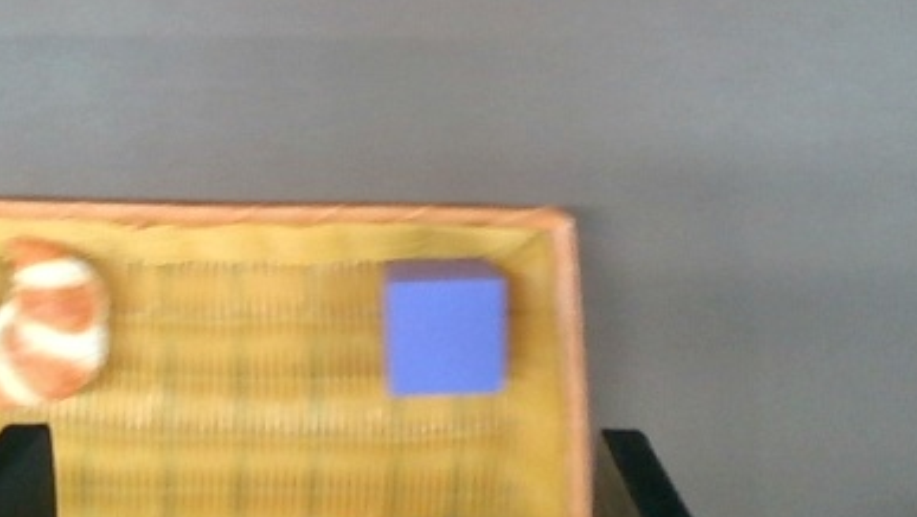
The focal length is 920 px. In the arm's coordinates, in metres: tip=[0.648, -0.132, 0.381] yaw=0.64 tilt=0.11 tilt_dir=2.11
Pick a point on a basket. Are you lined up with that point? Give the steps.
Basket: at (240, 432)
Spot straight below the gripper: (359, 259)
Error right in the image ≈ -0.073 m
Error up in the image ≈ -0.103 m
Image right, in the arm's axes = (cos(yaw), sin(yaw)) = (cos(0.64), sin(0.64)) = (0.802, 0.597)
Image up, in the arm's axes = (-sin(yaw), cos(yaw)) = (-0.597, 0.802)
Move = error right * image right + error up * image up = -0.073 * (0.802, 0.597) + (-0.103) * (-0.597, 0.802) = (0.003, -0.126) m
Target = tip + move = (0.648, -0.132) + (0.003, -0.126) = (0.651, -0.258) m
Length of the move = sqrt(0.003^2 + (-0.126)^2) = 0.126 m
Lined up (within 0.02 m)? 0.126 >= 0.02, so no
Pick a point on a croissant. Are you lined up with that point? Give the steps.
Croissant: at (39, 349)
Spot straight below the gripper: (359, 259)
Error right in the image ≈ -0.173 m
Error up in the image ≈ -0.041 m
Image right, in the arm's axes = (cos(yaw), sin(yaw)) = (cos(0.64), sin(0.64)) = (0.802, 0.597)
Image up, in the arm's axes = (-sin(yaw), cos(yaw)) = (-0.597, 0.802)
Move = error right * image right + error up * image up = -0.173 * (0.802, 0.597) + (-0.041) * (-0.597, 0.802) = (-0.114, -0.136) m
Target = tip + move = (0.648, -0.132) + (-0.114, -0.136) = (0.534, -0.268) m
Length of the move = sqrt((-0.114)^2 + (-0.136)^2) = 0.177 m
Lined up (within 0.02 m)? 0.177 >= 0.02, so no
